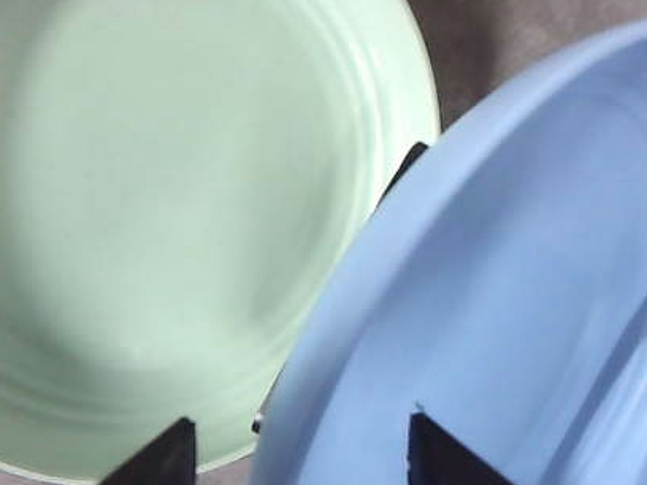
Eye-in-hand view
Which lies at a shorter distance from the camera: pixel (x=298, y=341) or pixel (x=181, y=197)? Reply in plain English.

Pixel (x=298, y=341) is closer to the camera.

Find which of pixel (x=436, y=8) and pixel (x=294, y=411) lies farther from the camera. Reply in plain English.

I think pixel (x=436, y=8).

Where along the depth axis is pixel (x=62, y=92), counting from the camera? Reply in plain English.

215 mm from the camera.

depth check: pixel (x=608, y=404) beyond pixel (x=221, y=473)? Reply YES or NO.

NO

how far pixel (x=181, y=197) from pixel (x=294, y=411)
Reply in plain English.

Around 146 mm, point to point.

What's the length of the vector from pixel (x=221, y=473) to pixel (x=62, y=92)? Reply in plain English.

About 164 mm.

